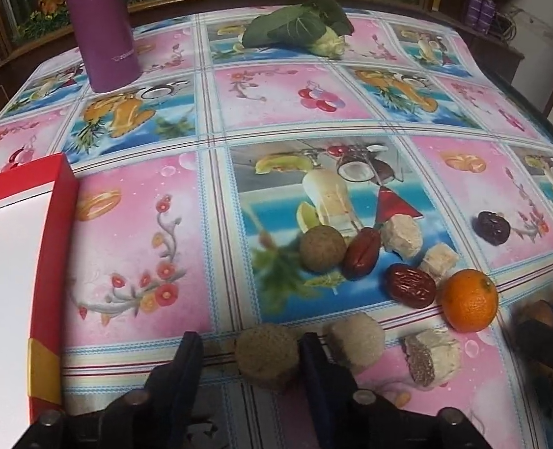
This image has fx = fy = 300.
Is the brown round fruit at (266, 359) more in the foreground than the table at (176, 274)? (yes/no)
Yes
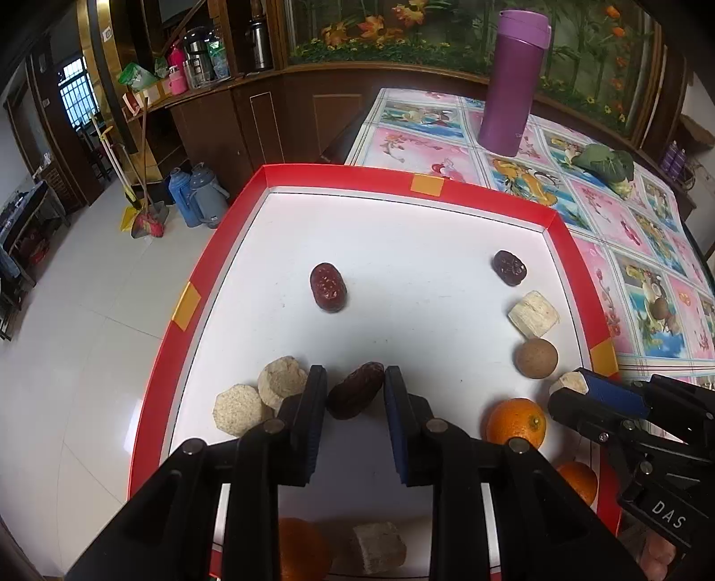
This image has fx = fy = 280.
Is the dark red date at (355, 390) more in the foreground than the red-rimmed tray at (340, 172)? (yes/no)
Yes
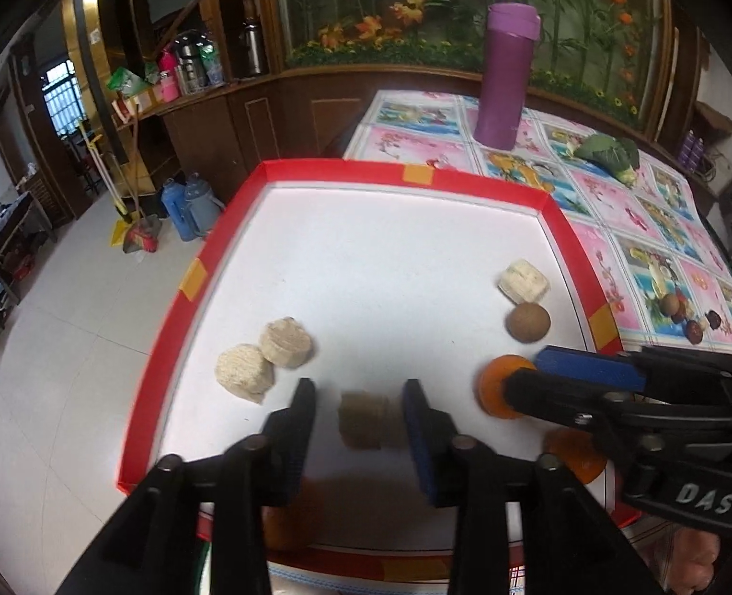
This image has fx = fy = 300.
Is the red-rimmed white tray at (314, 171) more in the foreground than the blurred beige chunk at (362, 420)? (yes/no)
No
